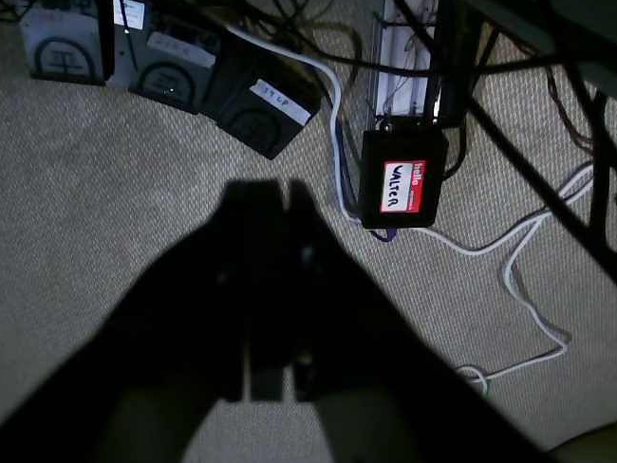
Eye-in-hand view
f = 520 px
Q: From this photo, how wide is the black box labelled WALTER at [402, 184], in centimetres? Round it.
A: 10
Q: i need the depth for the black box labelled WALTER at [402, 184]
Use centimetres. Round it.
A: 67
